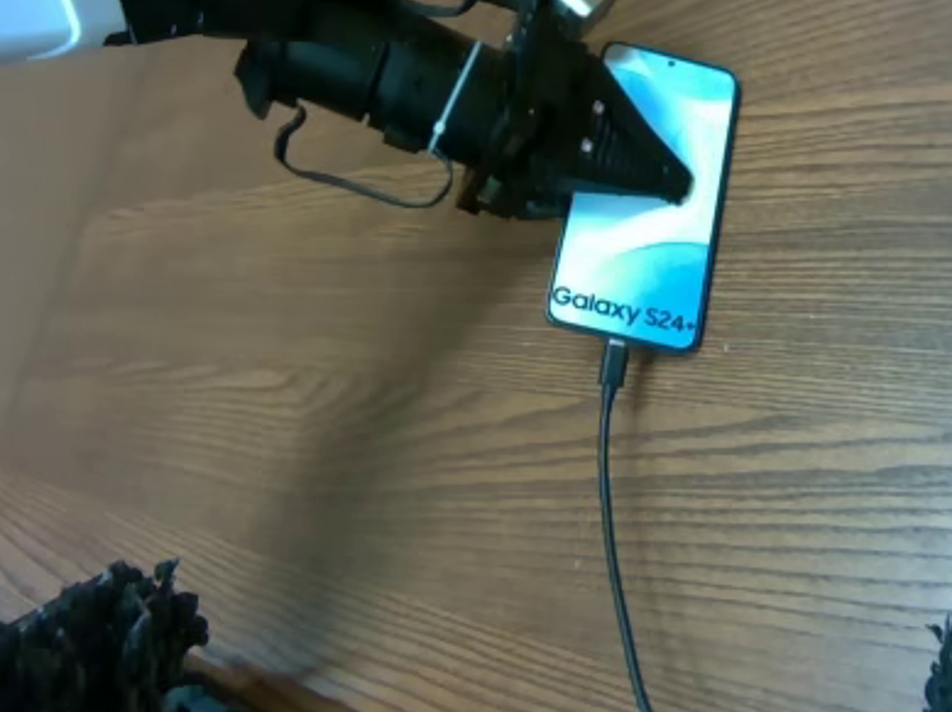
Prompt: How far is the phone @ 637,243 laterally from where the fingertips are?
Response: Around 1.3 inches right.

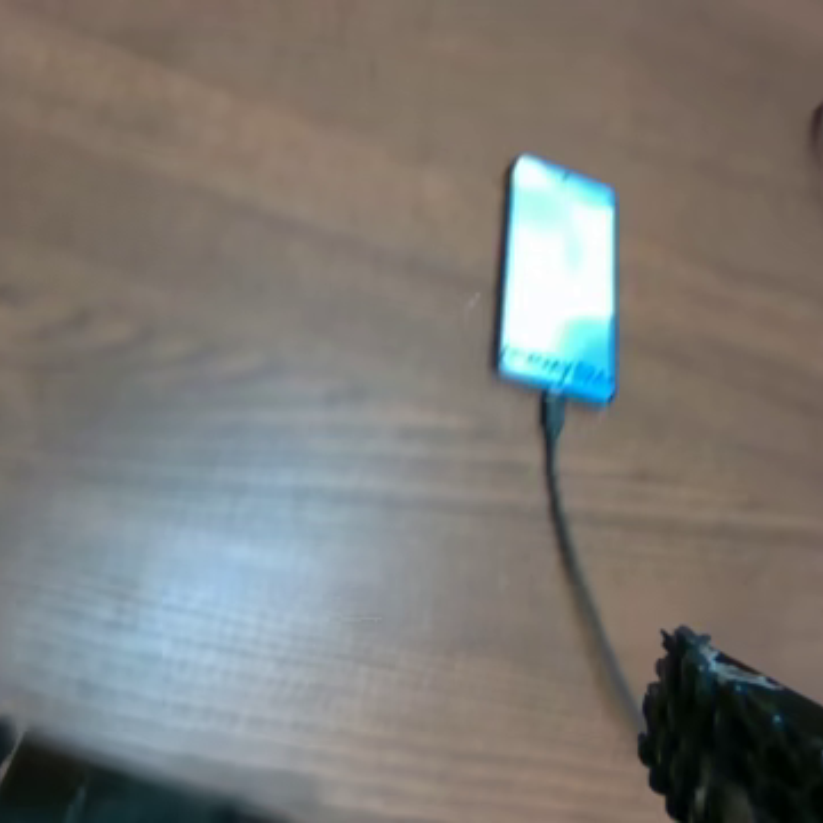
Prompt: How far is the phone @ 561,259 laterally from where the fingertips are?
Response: Around 5.9 inches right.

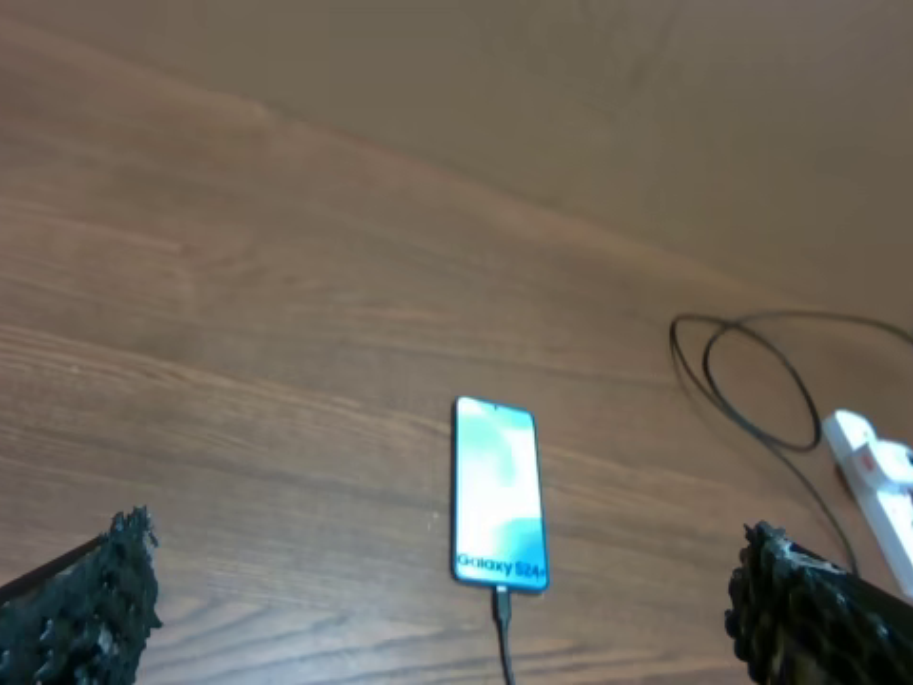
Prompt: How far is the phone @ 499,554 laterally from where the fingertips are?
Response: Around 1.3 inches right.

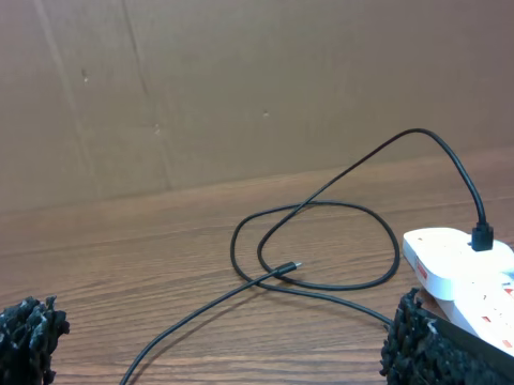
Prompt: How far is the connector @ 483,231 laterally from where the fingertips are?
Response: Around 7.9 inches right.

